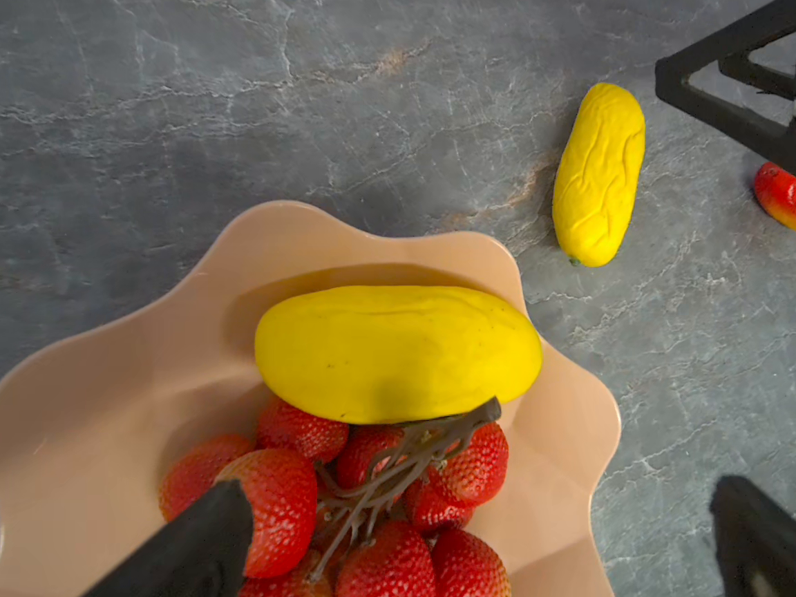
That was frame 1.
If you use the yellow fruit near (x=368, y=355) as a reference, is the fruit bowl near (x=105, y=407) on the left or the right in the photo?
left
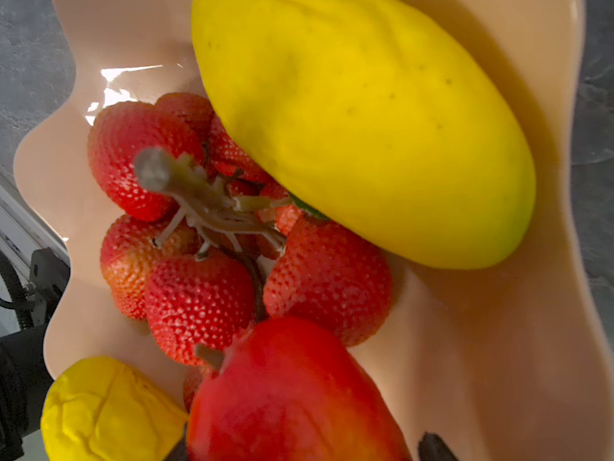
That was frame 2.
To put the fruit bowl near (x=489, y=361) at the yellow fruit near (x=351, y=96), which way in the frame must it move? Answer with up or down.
up
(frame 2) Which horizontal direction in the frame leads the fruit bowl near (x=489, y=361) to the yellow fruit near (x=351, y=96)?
left
